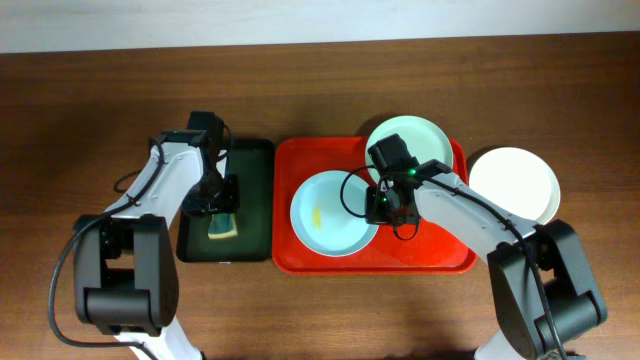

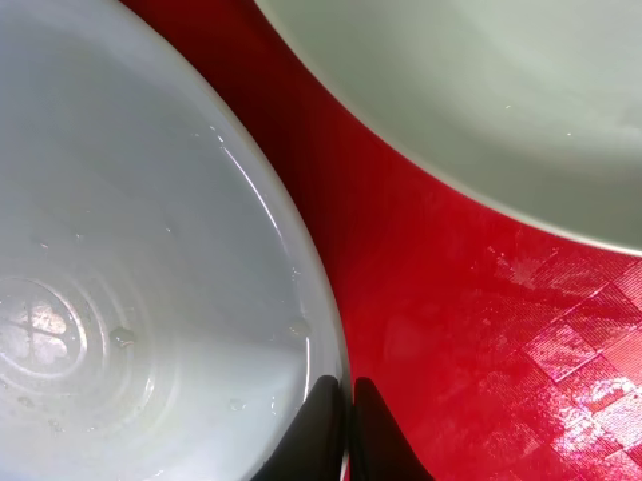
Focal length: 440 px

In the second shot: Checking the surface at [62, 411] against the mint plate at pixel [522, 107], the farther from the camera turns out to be the surface at [62, 411].
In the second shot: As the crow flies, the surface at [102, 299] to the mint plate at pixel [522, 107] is 112 millimeters.
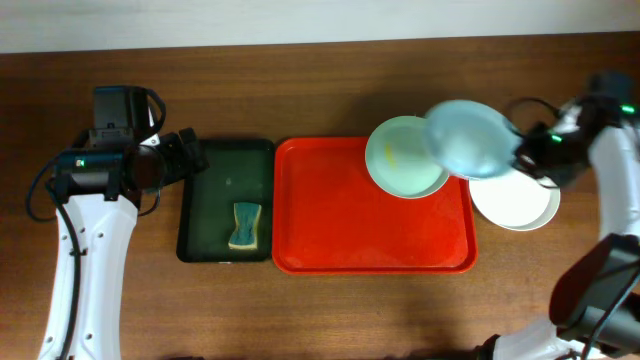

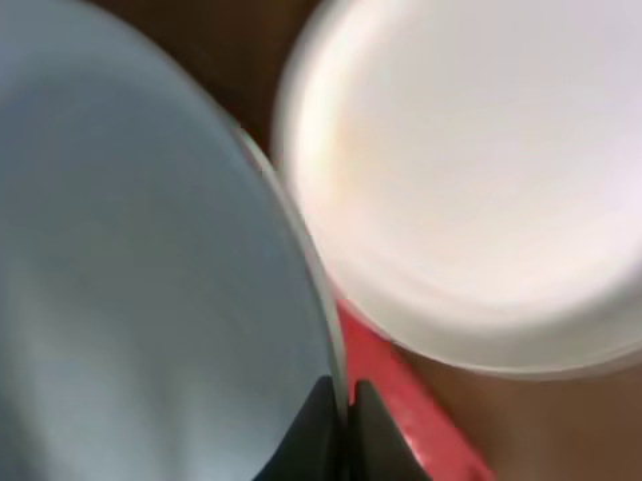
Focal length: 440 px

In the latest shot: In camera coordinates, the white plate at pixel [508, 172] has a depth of 182 millimeters.
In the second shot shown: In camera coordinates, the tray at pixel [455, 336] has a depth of 104 millimeters.
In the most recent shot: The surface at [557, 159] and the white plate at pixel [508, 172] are 19 millimeters apart.
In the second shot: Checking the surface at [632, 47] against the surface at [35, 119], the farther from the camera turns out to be the surface at [35, 119].
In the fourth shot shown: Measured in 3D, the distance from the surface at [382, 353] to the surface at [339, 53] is 158 millimeters.
